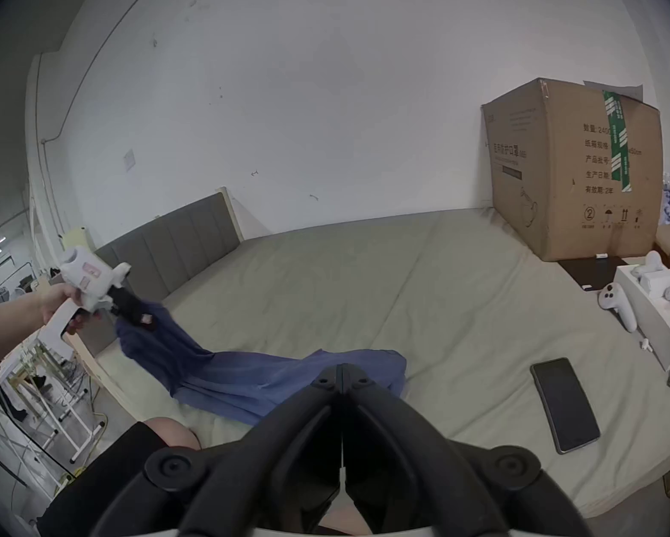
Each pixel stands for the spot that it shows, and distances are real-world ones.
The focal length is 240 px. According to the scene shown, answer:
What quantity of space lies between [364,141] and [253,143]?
2.098 ft

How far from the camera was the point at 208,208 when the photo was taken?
126.9 cm

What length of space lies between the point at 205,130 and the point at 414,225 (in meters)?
1.389

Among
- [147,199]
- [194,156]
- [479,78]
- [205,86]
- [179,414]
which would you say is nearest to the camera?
[179,414]

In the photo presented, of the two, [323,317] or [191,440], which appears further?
[323,317]

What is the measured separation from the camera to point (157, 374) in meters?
0.374

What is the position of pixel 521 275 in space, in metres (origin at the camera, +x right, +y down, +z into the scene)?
(0.471, 0.017, 0.495)

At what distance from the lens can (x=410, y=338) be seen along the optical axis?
432 millimetres

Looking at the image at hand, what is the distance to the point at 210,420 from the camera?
13.66 inches

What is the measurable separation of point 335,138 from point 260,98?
0.503 metres

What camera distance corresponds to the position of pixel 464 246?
71.0 cm

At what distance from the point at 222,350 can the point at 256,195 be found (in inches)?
42.51

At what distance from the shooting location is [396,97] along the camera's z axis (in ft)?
3.011

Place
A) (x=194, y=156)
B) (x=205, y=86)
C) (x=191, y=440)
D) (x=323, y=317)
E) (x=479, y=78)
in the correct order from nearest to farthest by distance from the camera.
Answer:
(x=191, y=440) → (x=323, y=317) → (x=479, y=78) → (x=205, y=86) → (x=194, y=156)

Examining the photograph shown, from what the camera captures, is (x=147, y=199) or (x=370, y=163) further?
(x=147, y=199)

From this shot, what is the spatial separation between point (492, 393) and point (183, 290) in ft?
3.793

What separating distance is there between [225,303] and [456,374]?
0.695 metres

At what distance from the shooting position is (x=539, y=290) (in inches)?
16.84

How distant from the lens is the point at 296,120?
43.42 inches

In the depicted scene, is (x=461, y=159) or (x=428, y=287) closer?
(x=428, y=287)

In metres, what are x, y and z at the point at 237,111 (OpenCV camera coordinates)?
(-0.568, -0.909, 1.149)

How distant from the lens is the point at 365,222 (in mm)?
1195

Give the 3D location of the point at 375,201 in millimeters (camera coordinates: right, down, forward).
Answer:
(203, -338, 1193)
